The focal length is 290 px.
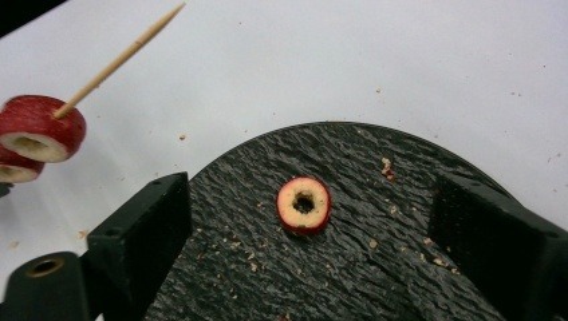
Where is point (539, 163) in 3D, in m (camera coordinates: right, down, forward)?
(0.147, 0.002, 0.165)

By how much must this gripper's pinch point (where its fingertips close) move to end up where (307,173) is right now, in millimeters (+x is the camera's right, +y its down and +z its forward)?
(5, 1, 57)

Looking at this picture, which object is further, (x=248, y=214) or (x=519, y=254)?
(x=248, y=214)

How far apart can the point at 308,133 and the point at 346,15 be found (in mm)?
131

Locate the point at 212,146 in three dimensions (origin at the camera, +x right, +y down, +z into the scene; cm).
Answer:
(-5.0, -1.0, 20.7)

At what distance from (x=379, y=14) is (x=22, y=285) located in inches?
10.41

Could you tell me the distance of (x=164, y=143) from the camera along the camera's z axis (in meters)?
0.21

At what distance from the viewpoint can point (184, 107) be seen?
0.23 metres

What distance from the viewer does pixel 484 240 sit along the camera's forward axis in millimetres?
73

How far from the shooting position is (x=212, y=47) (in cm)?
25.1

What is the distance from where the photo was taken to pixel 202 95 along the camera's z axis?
229mm

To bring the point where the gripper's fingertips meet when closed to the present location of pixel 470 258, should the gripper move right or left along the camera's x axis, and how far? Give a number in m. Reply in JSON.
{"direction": "right", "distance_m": 0.042}

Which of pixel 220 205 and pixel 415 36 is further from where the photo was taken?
pixel 415 36

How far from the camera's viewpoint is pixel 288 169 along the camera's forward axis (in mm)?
171

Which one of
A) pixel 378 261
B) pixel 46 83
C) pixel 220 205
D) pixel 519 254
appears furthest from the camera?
pixel 46 83

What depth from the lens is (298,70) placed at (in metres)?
0.22

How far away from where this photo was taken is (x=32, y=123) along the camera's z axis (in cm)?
11.8

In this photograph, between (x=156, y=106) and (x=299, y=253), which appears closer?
(x=299, y=253)

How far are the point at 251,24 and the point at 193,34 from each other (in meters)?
0.05

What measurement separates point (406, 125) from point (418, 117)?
0.033 feet

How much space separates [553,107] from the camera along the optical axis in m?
0.18

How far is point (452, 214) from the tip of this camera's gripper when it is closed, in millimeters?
50

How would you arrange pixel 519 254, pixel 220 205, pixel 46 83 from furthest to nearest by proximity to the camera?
pixel 46 83, pixel 220 205, pixel 519 254

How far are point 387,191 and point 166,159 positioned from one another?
0.15m

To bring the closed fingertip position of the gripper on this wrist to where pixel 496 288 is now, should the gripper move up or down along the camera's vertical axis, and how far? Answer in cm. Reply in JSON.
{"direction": "down", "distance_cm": 2.5}

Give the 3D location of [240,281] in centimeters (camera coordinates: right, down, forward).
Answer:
(-2.3, 6.5, 15.5)

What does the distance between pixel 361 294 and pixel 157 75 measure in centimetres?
22.7
